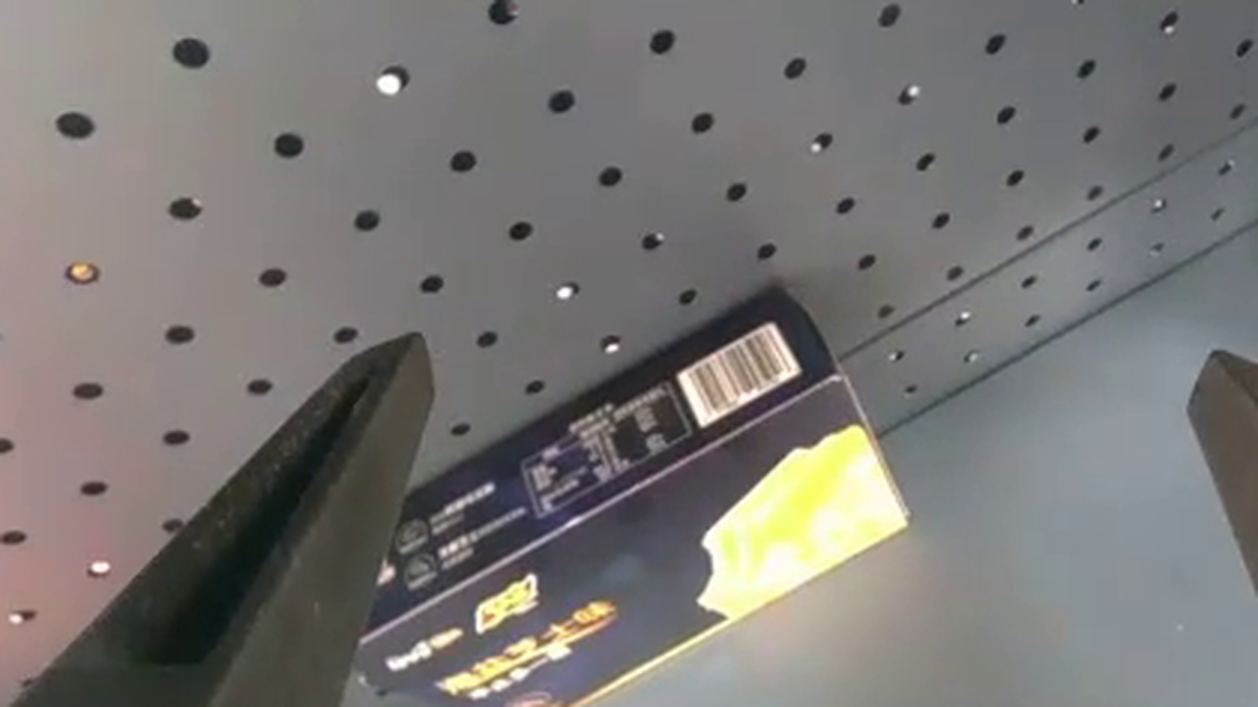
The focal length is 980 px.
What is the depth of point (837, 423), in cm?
28.2
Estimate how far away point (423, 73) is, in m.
0.20
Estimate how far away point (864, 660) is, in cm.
33.6
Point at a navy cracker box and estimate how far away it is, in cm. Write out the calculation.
Location: (690, 492)
Endpoints: (364, 674), (853, 399)
Size in pixels = √((853 - 364)² + (674 - 399)²) = 561 px
True size ≈ 16.3 cm
Distance from the camera = focal length · true size / size in pixels = 980 · 16.3 / 561 = 28.5 cm
